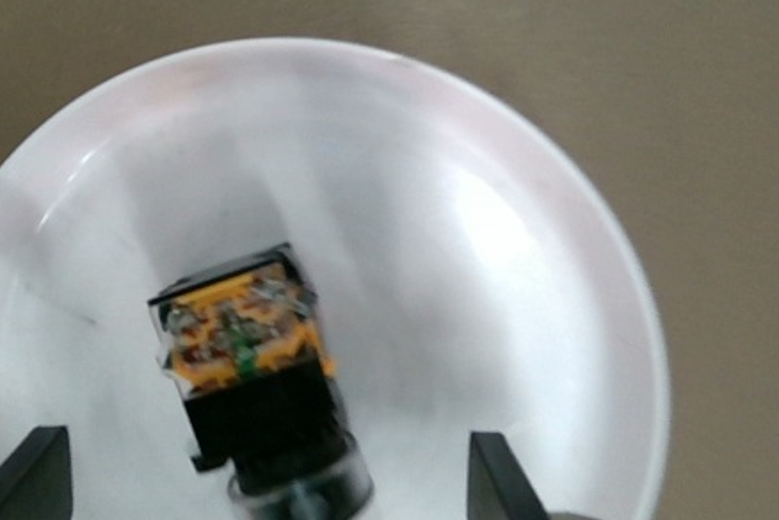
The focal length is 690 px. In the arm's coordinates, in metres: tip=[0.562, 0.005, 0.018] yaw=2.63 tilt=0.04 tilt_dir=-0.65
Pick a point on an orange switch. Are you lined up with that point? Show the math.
Orange switch: pixel (255, 365)
Spot straight below the gripper: (275, 449)
Gap right in the picture ≈ -0.003 m
Gap up in the picture ≈ 0.022 m
Picture right, in the arm's axes = (cos(yaw), sin(yaw)) = (cos(2.63), sin(2.63)) = (-0.872, 0.490)
Picture up, in the arm's axes = (-sin(yaw), cos(yaw)) = (-0.490, -0.872)
Move = gap right × picture right + gap up × picture up = -0.003 × (-0.872, 0.490) + 0.022 × (-0.490, -0.872) = (-0.008, -0.021) m
New position = tip + move = (0.562, 0.005) + (-0.008, -0.021) = (0.554, -0.016) m
Distance to move = √((-0.008)² + (-0.021)²) = 0.022 m
Lined up (within 0.02 m)? 0.022 ≥ 0.02, so no
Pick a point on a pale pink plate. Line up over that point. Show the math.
Pale pink plate: pixel (495, 250)
Spot straight below the gripper: (275, 449)
Gap right in the picture ≈ 0.055 m
Gap up in the picture ≈ 0.045 m
Picture right, in the arm's axes = (cos(yaw), sin(yaw)) = (cos(2.63), sin(2.63)) = (-0.872, 0.490)
Picture up, in the arm's axes = (-sin(yaw), cos(yaw)) = (-0.490, -0.872)
Move = gap right × picture right + gap up × picture up = 0.055 × (-0.872, 0.490) + 0.045 × (-0.490, -0.872) = (-0.070, -0.012) m
New position = tip + move = (0.562, 0.005) + (-0.070, -0.012) = (0.492, -0.007) m
Distance to move = √((-0.070)² + (-0.012)²) = 0.071 m
Lined up before moving (within 0.02 m)? 0.071 ≥ 0.02, so no
